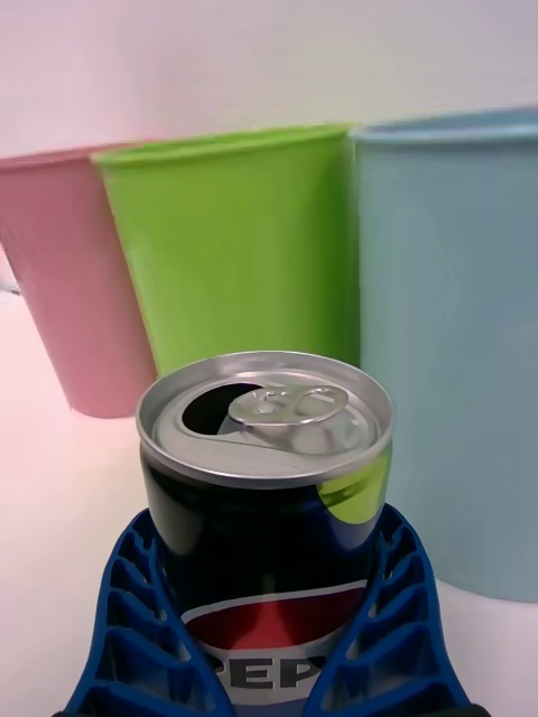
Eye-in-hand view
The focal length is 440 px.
What is the Euclidean distance between pixel [506, 523] and pixel [46, 127] (centimetres)? Don't use digits. -> Fifty-seven centimetres.
Tell me the distance from the viewpoint to pixel [83, 238]. Measure in centimetres. Don't use digits. -> Thirty-two centimetres.
Pixel [351, 312] closer than 50 centimetres to the lens? (yes/no) -> Yes.
Using depth, how far is pixel [196, 255] from pixel [351, 312] (centimetres)? Don't use digits. -> Eleven centimetres.
pixel [196, 255] further than 40 centimetres from cam
(yes/no) -> No.
